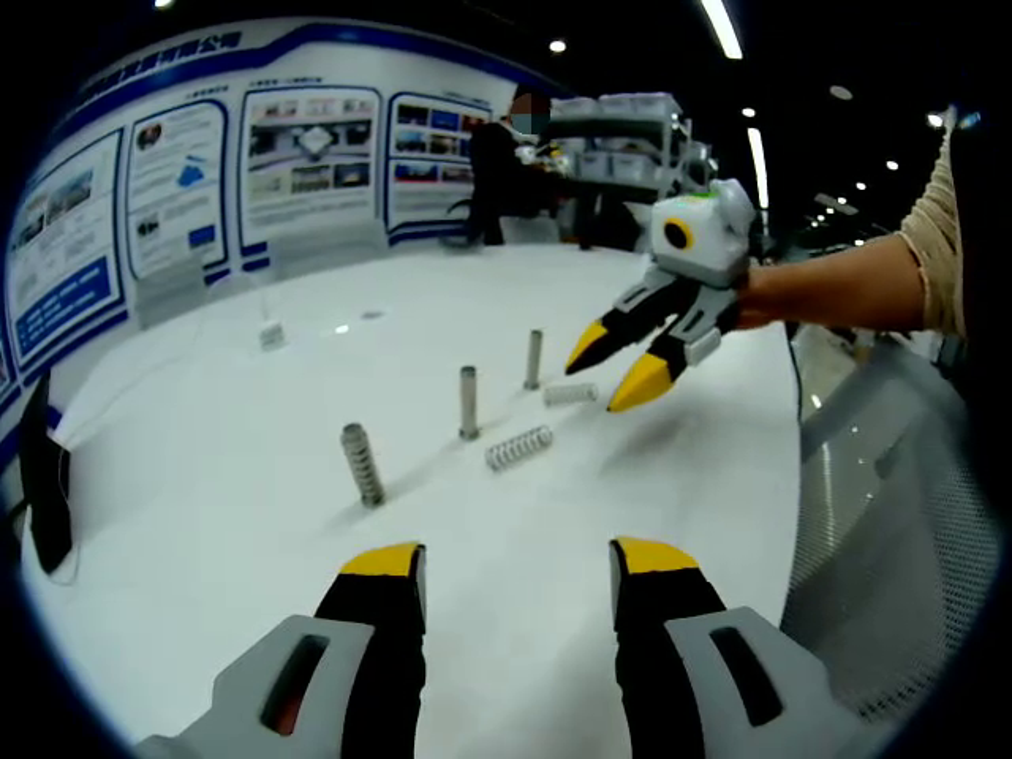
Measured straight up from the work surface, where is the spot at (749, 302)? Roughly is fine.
13 centimeters
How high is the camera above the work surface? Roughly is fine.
17 centimeters
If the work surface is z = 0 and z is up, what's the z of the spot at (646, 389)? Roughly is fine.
6 centimeters
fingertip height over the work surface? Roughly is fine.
6 centimeters
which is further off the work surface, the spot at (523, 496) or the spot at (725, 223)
the spot at (725, 223)
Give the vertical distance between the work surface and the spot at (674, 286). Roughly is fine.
12 centimeters
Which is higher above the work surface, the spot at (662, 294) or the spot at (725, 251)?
the spot at (725, 251)
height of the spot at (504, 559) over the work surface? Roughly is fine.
0 centimeters
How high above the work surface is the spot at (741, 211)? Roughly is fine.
20 centimeters
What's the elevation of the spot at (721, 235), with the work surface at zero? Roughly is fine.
17 centimeters
